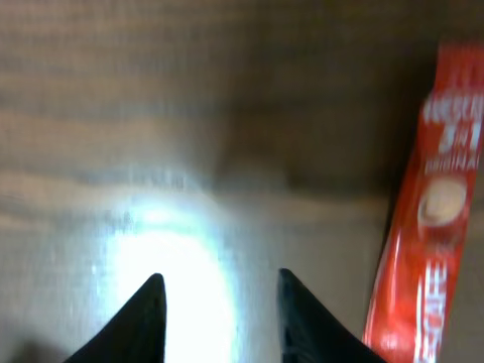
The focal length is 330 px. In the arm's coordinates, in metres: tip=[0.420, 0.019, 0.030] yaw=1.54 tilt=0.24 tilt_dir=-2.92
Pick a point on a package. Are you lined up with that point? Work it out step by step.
Package: pixel (413, 291)
Where the gripper would land: (221, 245)
Error right in the picture ≈ 0.071 m
Error up in the picture ≈ -0.010 m
Picture right, in the arm's axes = (cos(yaw), sin(yaw)) = (cos(1.54), sin(1.54)) = (0.031, 1.000)
Picture up, in the arm's axes = (-sin(yaw), cos(yaw)) = (-1.000, 0.031)
Move = error right × picture right + error up × picture up = 0.071 × (0.031, 1.000) + (-0.010) × (-1.000, 0.031) = (0.012, 0.071) m
Target = tip + move = (0.420, 0.019) + (0.012, 0.071) = (0.432, 0.090) m
Distance to move = √(0.012² + 0.071²) = 0.072 m
Lined up (within 0.02 m)? 0.072 ≥ 0.02, so no
